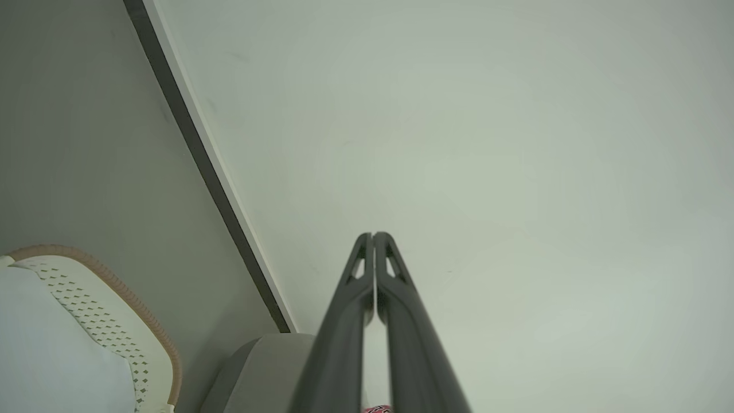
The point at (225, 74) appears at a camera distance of 58 centimeters.
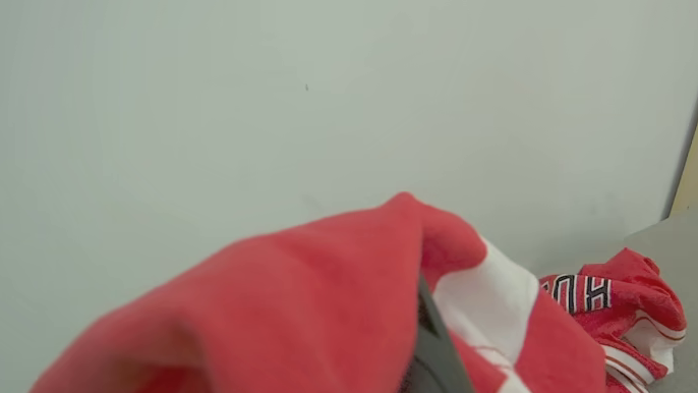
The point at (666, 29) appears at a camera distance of 123 centimeters.
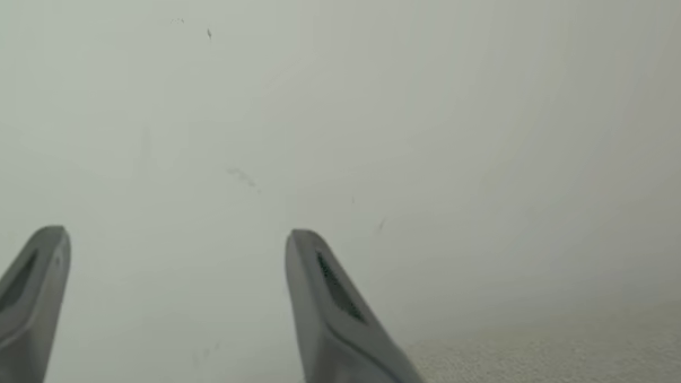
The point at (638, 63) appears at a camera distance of 73 centimeters.
